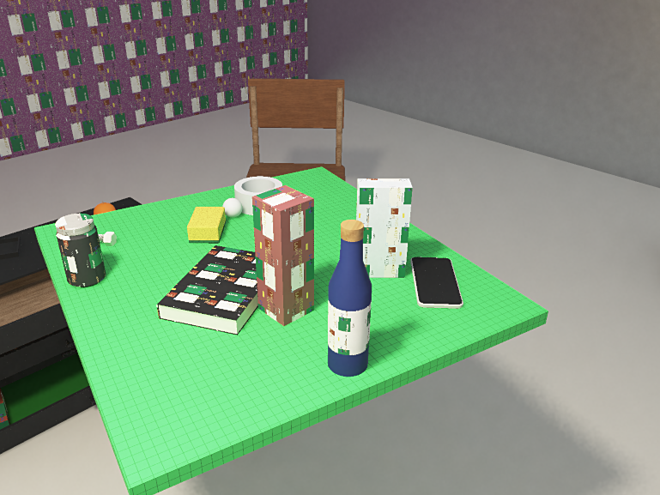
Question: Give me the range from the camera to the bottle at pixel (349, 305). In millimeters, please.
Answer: 798 millimetres

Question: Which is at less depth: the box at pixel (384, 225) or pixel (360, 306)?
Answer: Pixel (360, 306)

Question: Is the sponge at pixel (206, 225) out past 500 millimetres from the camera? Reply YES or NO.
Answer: YES

